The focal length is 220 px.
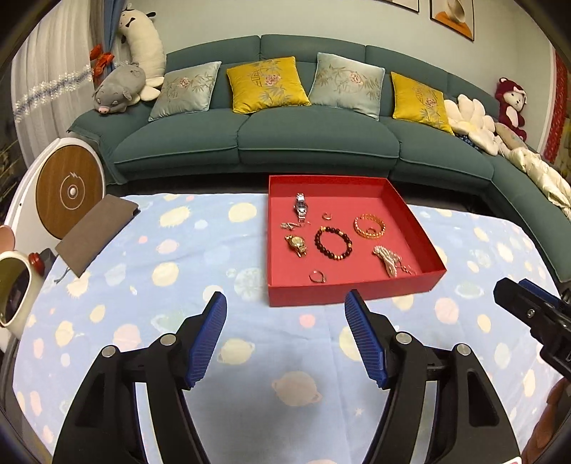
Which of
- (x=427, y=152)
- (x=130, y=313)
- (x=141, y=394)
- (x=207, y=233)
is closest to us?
(x=141, y=394)

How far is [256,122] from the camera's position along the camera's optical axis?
86.8cm

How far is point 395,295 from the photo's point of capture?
26.8 centimetres

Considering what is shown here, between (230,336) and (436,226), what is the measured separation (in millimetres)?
426

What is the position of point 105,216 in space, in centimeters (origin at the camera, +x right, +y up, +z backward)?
(-39.9, 5.2, -36.3)

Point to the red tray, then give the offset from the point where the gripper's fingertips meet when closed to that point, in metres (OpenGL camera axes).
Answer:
[321, 298], offset (0.041, -0.034, -0.122)

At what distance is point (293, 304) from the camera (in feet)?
0.857

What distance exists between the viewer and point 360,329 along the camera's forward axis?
0.293 ft

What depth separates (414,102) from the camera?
0.963m

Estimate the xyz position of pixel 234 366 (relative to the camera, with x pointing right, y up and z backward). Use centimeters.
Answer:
(-5.7, -13.8, -20.9)

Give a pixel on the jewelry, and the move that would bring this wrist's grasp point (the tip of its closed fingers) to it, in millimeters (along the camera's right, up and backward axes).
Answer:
(332, 243), offset (73, 29, -214)

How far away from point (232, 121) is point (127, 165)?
1.899 ft

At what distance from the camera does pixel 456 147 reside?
828 millimetres

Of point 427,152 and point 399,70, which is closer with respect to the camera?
point 427,152

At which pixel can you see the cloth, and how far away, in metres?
(249, 357), 0.218 metres

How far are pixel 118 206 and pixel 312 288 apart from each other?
0.449 meters

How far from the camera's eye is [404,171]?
88.7 centimetres

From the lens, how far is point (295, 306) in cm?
26.5

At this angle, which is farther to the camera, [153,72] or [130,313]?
[153,72]

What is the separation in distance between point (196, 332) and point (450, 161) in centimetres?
117.9
